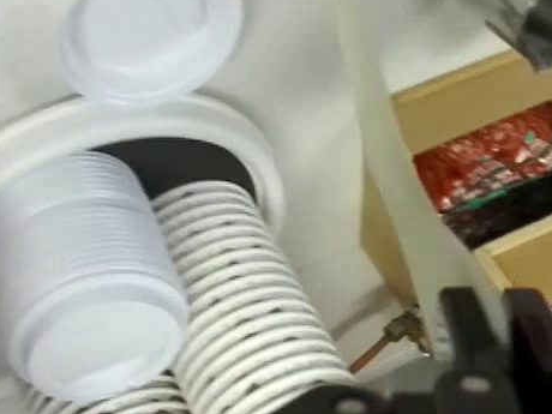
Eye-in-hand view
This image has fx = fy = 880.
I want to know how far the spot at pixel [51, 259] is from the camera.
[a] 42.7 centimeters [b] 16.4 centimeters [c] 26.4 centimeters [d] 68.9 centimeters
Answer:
a
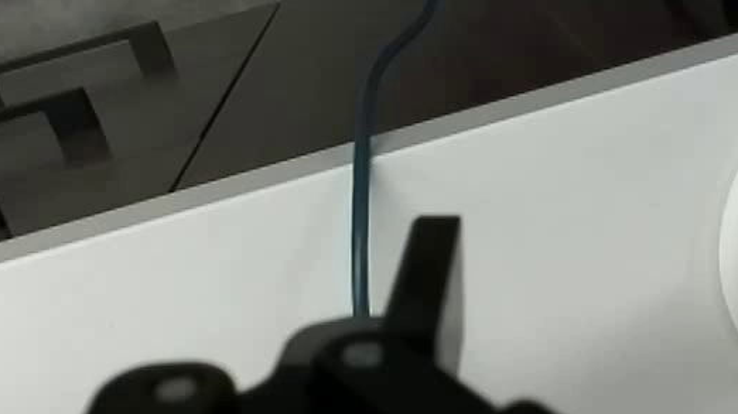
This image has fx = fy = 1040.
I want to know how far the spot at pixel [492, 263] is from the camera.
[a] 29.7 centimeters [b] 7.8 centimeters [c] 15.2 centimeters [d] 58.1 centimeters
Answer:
d
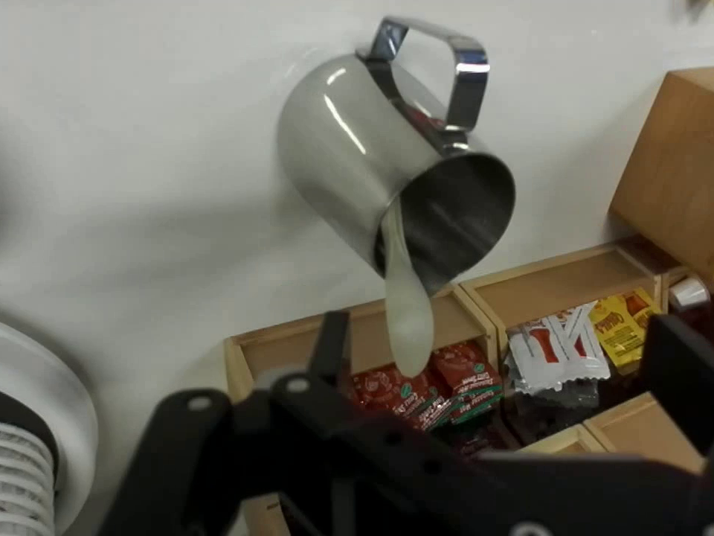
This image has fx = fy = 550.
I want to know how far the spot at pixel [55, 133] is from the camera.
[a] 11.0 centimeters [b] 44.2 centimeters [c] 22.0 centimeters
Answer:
c
